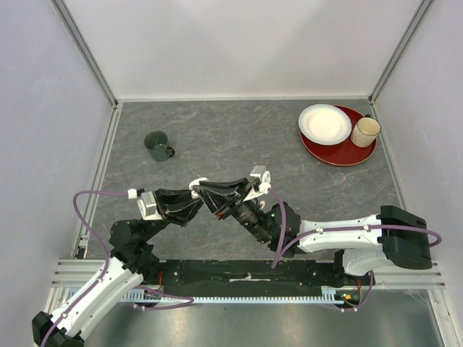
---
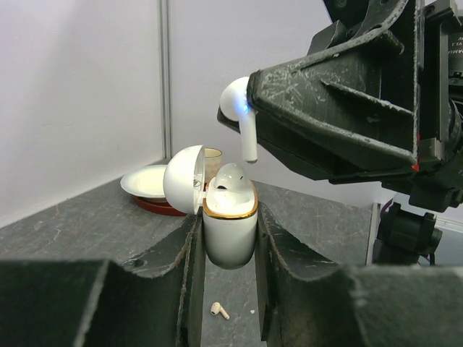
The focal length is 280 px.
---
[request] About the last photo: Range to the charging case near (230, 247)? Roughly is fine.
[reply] Approximately 0.11 m
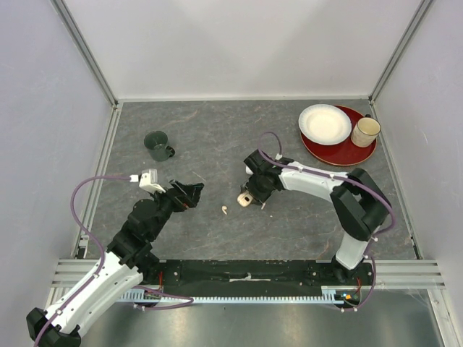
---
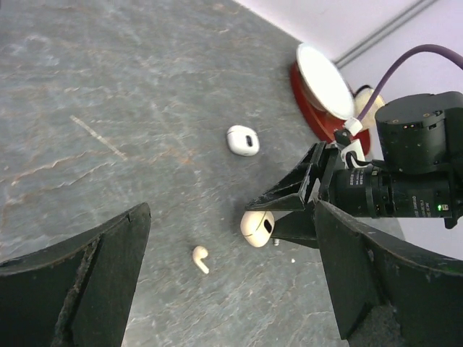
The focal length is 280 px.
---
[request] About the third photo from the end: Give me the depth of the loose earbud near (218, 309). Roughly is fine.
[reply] Approximately 0.43 m
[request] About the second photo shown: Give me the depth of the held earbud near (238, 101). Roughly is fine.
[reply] Approximately 0.10 m
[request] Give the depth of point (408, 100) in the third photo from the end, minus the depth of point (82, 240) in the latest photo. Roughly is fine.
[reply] 0.04 m
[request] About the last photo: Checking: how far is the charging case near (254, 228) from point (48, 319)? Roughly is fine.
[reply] Approximately 0.27 m
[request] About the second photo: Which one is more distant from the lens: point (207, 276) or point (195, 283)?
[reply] Point (207, 276)
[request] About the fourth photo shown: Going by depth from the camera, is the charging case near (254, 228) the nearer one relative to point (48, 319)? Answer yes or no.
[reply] No
